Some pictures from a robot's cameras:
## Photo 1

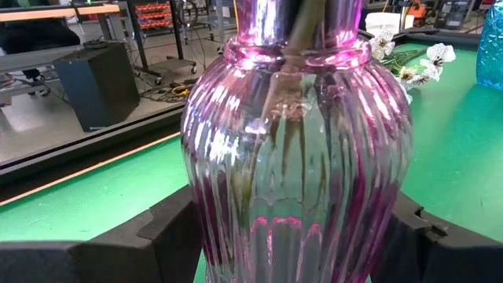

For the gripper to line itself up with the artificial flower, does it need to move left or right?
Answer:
Right
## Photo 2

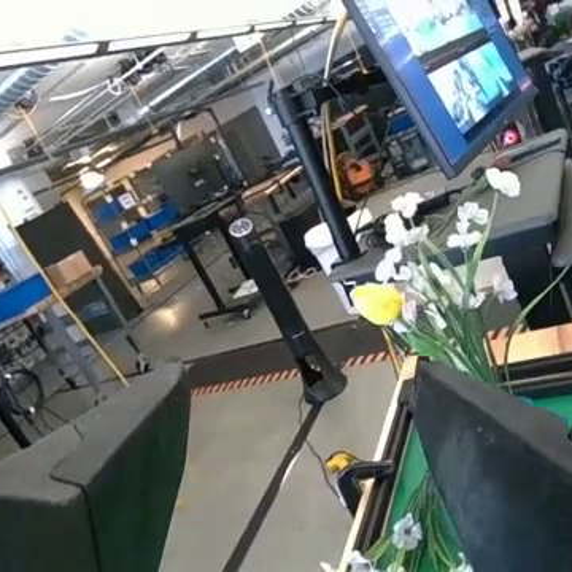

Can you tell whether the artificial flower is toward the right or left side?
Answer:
Right
